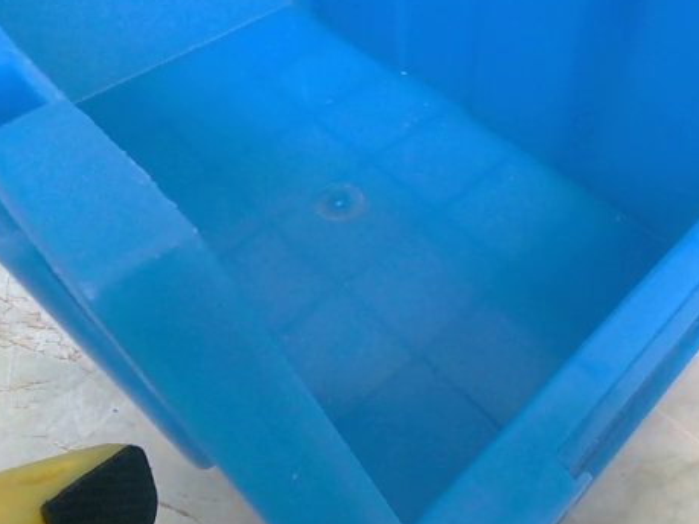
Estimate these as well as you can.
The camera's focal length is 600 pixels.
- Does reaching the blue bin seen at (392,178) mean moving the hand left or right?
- left
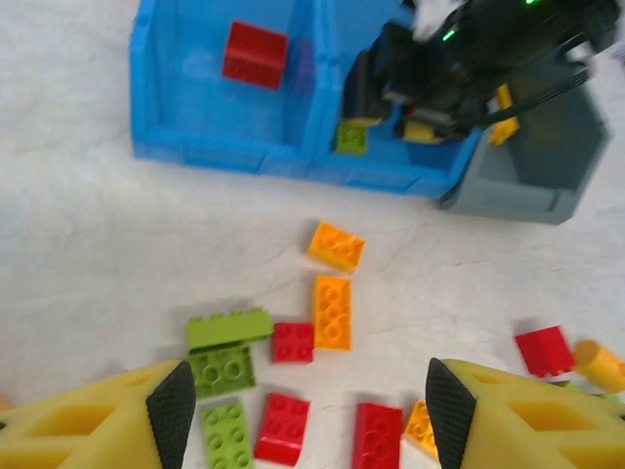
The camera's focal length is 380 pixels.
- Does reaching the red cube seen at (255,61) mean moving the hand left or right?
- left
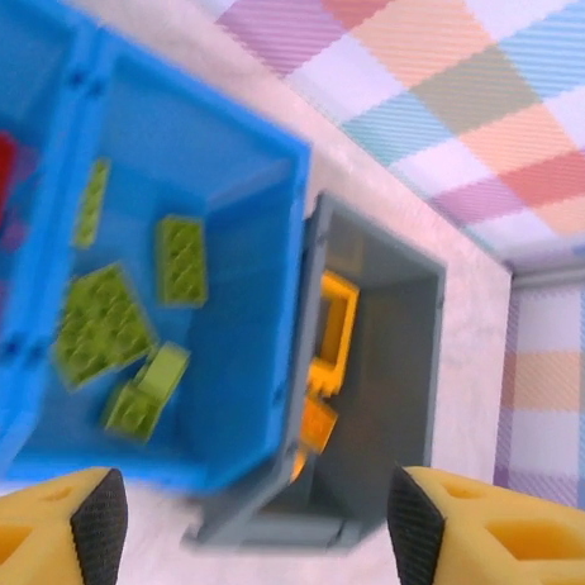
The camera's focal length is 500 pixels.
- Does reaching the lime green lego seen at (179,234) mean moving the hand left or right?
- left
